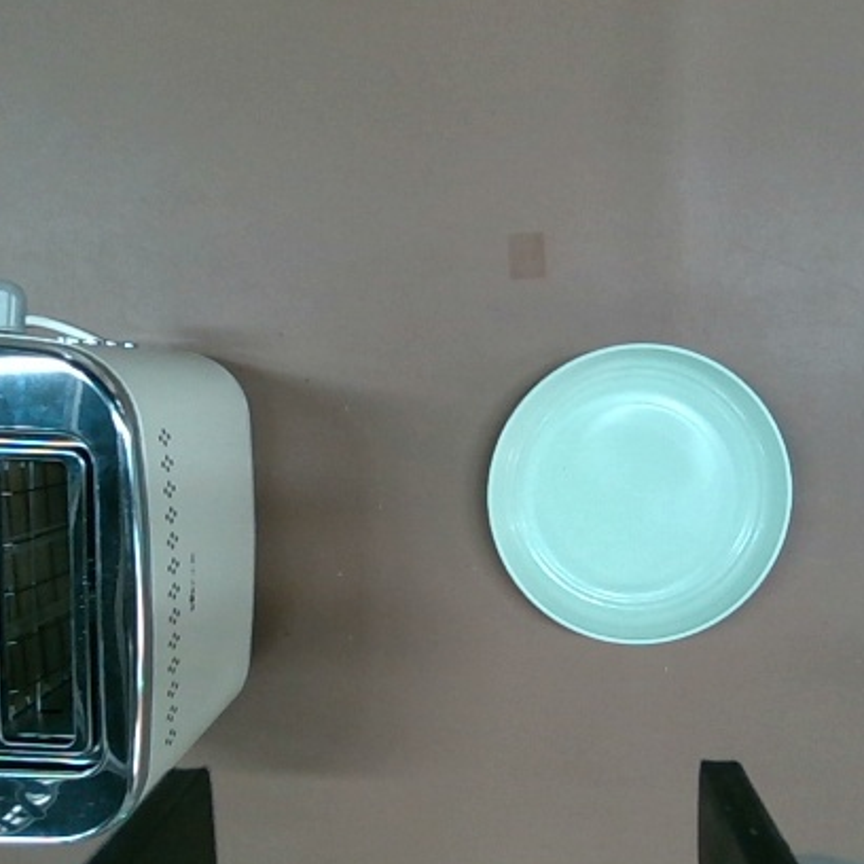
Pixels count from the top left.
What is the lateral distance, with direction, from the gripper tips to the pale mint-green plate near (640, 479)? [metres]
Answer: Looks like 0.095 metres right.
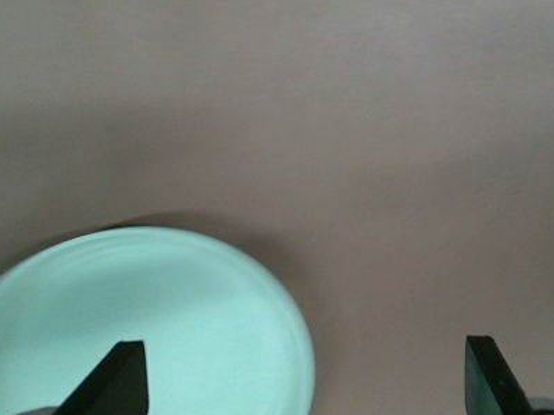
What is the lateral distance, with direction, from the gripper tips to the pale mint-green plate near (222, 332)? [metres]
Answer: Looks like 0.064 metres left.
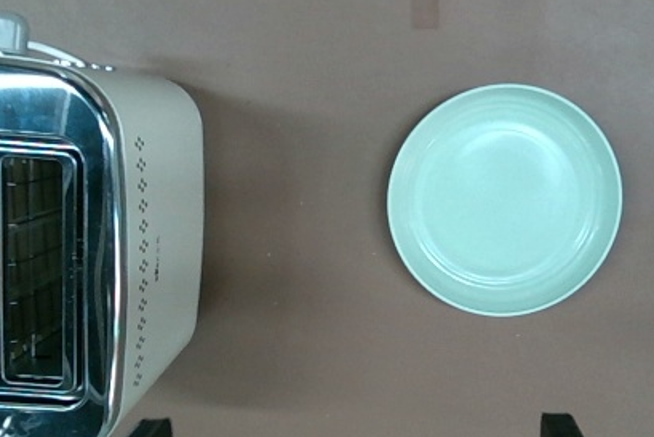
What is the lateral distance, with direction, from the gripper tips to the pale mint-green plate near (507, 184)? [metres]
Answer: Looks like 0.103 metres right.
